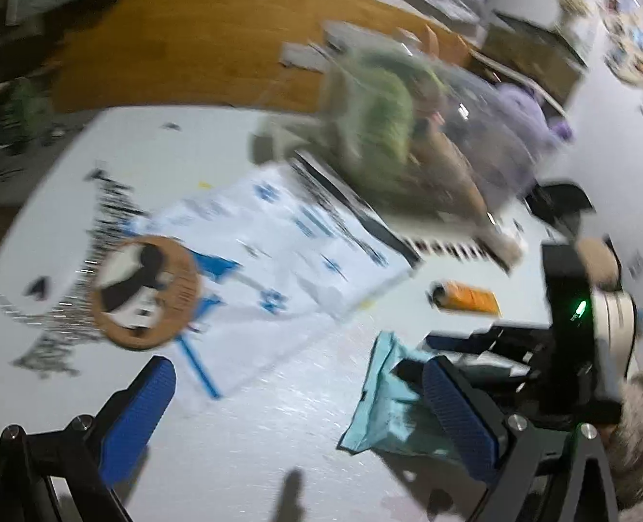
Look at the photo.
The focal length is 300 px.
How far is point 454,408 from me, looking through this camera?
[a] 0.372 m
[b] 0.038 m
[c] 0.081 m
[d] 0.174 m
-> [c] 0.081 m
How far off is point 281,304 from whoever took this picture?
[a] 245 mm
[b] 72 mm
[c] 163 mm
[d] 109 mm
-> [a] 245 mm
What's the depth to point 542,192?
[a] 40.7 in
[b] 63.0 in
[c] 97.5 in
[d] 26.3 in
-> [d] 26.3 in
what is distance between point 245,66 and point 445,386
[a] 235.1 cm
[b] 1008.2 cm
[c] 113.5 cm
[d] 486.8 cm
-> [c] 113.5 cm
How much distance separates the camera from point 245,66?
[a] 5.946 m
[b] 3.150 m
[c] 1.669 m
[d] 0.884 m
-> [d] 0.884 m
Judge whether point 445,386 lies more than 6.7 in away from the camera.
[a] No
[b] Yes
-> [a] No
